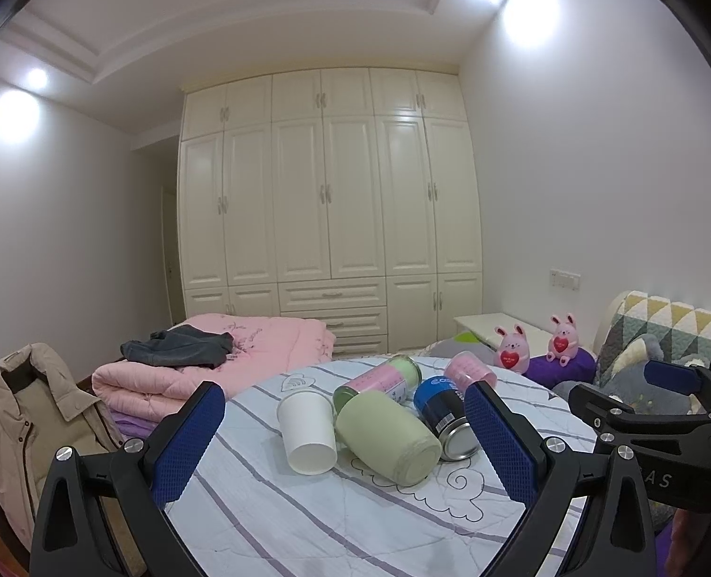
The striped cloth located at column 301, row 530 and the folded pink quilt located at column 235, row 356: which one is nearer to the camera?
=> The striped cloth.
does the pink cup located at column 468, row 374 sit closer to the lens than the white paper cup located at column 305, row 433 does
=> Nope.
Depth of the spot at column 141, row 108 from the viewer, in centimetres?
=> Approximately 182.5 centimetres.
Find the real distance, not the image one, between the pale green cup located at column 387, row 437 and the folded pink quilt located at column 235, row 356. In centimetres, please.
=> Approximately 94.4 centimetres.
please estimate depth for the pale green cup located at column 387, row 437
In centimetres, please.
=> Approximately 24.9 centimetres.
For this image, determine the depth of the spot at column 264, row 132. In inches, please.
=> Approximately 74.0 inches.
